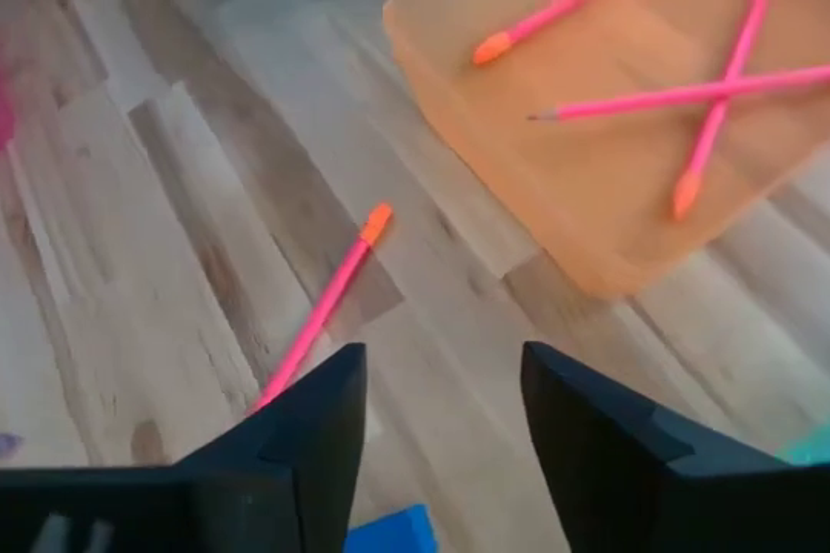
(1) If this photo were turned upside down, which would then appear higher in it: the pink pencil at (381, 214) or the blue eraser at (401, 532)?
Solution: the blue eraser
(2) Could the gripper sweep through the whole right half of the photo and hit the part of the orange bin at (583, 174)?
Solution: yes
